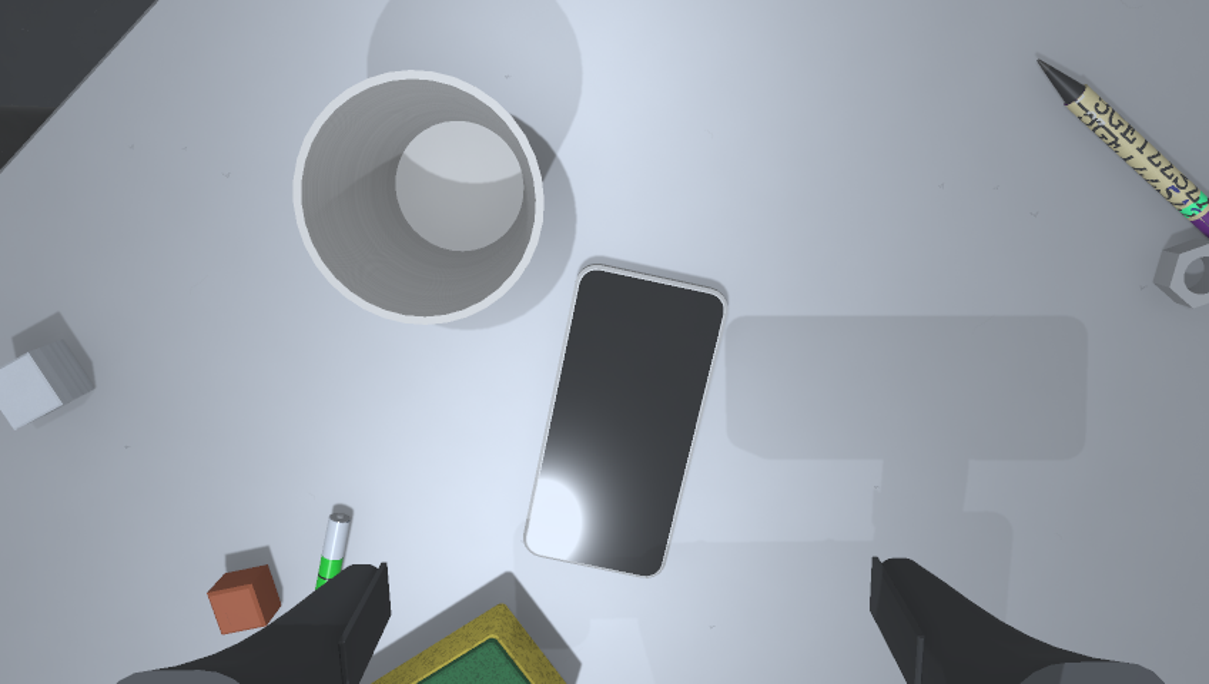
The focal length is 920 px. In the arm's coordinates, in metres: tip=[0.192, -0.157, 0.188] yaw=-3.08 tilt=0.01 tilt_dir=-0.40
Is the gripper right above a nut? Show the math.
Nut: pixel (1175, 272)
Going straight down, the gripper lands at: (629, 318)
Error right in the image ≈ 0.237 m
Error up in the image ≈ 0.016 m
Image right, in the arm's axes = (cos(yaw), sin(yaw)) = (cos(-3.08), sin(-3.08)) = (-0.998, -0.062)
Image up, in the arm's axes = (-sin(yaw), cos(yaw)) = (0.062, -0.998)
Move = error right × image right + error up × image up = 0.237 × (-0.998, -0.062) + 0.016 × (0.062, -0.998) = (-0.236, -0.031) m
Goal = tip + move = (0.192, -0.157) + (-0.236, -0.031) = (-0.044, -0.188) m
Length of the move = √((-0.236)² + (-0.031)²) = 0.238 m
Lined up (within 0.02 m)? 0.238 ≥ 0.02, so no
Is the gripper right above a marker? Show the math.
Marker: pixel (1131, 147)
Going straight down, the gripper lands at: (629, 318)
Error right in the image ≈ 0.215 m
Error up in the image ≈ 0.071 m
Image right, in the arm's axes = (cos(yaw), sin(yaw)) = (cos(-3.08), sin(-3.08)) = (-0.998, -0.062)
Image up, in the arm's axes = (-sin(yaw), cos(yaw)) = (0.062, -0.998)
Move = error right × image right + error up × image up = 0.215 × (-0.998, -0.062) + 0.071 × (0.062, -0.998) = (-0.210, -0.084) m
Goal = tip + move = (0.192, -0.157) + (-0.210, -0.084) = (-0.018, -0.241) m
Length of the move = √((-0.210)² + (-0.084)²) = 0.226 m
Lined up (within 0.02 m)? 0.226 ≥ 0.02, so no
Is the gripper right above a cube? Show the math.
Cube: pixel (244, 599)
Going straight down, the gripper lands at: (629, 318)
Error right in the image ≈ -0.186 m
Error up in the image ≈ -0.130 m
Image right, in the arm's axes = (cos(yaw), sin(yaw)) = (cos(-3.08), sin(-3.08)) = (-0.998, -0.062)
Image up, in the arm's axes = (-sin(yaw), cos(yaw)) = (0.062, -0.998)
Move = error right × image right + error up × image up = -0.186 × (-0.998, -0.062) + (-0.130) × (0.062, -0.998) = (0.178, 0.141) m
Goal = tip + move = (0.192, -0.157) + (0.178, 0.141) = (0.370, -0.016) m
Length of the move = √(0.178² + 0.141²) = 0.227 m
Lined up (within 0.02 m)? 0.227 ≥ 0.02, so no
